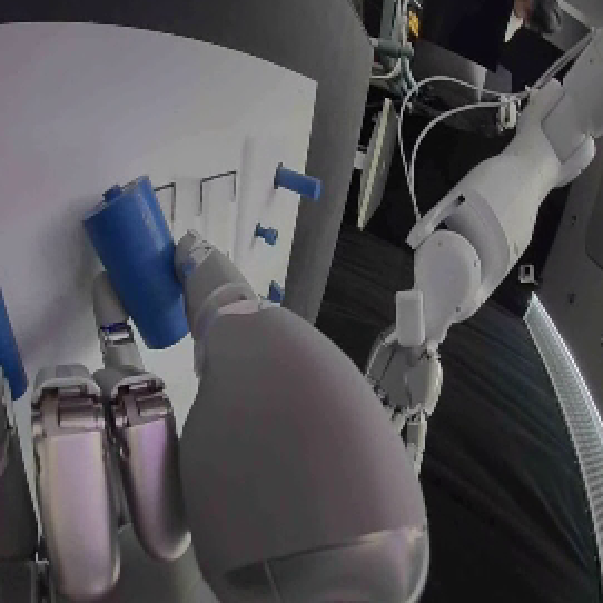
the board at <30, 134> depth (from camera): 2.9 inches
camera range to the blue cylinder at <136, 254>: 4.2 inches
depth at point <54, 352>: 4.3 inches
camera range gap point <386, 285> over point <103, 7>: 78.2 inches
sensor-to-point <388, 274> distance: 87.3 inches
